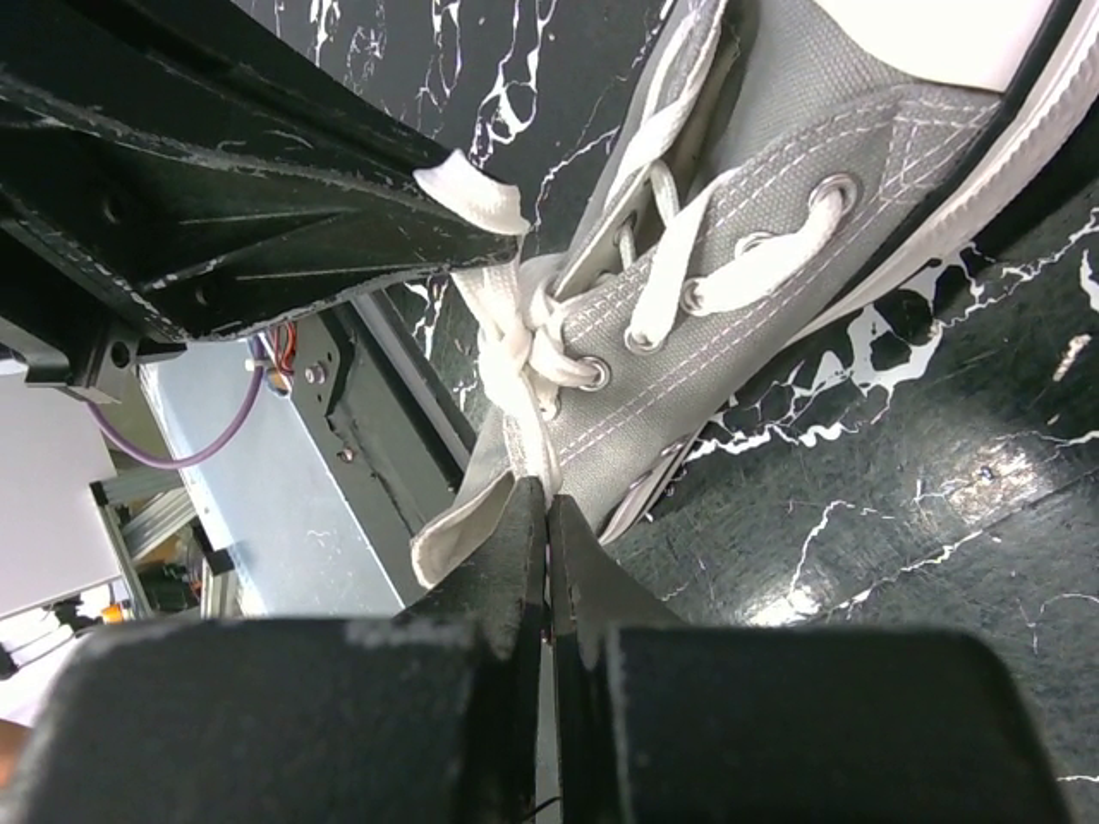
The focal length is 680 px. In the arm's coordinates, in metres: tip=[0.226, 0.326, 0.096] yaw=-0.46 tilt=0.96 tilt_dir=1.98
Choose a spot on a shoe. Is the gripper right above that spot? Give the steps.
Shoe: pixel (811, 150)
Spot straight below the gripper: (661, 462)
Offset right in the image ≈ 0.039 m
Offset up in the image ≈ 0.073 m
Image right, in the arm's axes = (cos(yaw), sin(yaw)) = (cos(-0.46), sin(-0.46)) = (0.896, -0.444)
Image up, in the arm's axes = (-sin(yaw), cos(yaw)) = (0.444, 0.896)
Move = offset right × image right + offset up × image up = 0.039 × (0.896, -0.444) + 0.073 × (0.444, 0.896) = (0.067, 0.048) m
New position = tip + move = (0.226, 0.326) + (0.067, 0.048) = (0.293, 0.374) m
Distance to move = √(0.067² + 0.048²) = 0.082 m
Lined up (within 0.02 m)? 0.082 ≥ 0.02, so no
